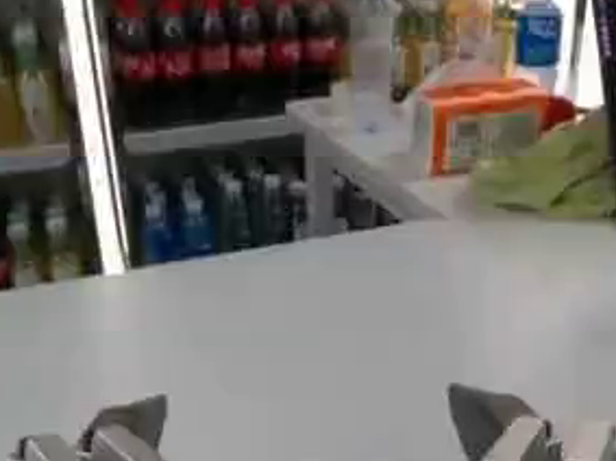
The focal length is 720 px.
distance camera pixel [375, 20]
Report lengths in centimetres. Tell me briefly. Pixel [375, 20] sits about 100.4 centimeters away.
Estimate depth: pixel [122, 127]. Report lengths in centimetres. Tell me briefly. Close to 125.0 centimeters.
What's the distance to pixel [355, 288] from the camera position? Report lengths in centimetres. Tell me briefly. 60.3 centimeters.
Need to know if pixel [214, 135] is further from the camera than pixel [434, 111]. yes
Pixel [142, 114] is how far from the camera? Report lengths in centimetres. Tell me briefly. Close to 136.3 centimeters.
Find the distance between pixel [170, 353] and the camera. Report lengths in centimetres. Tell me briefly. Around 51.3 centimeters.
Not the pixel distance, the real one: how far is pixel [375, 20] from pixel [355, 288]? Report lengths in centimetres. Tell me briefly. I get 52.6 centimeters.
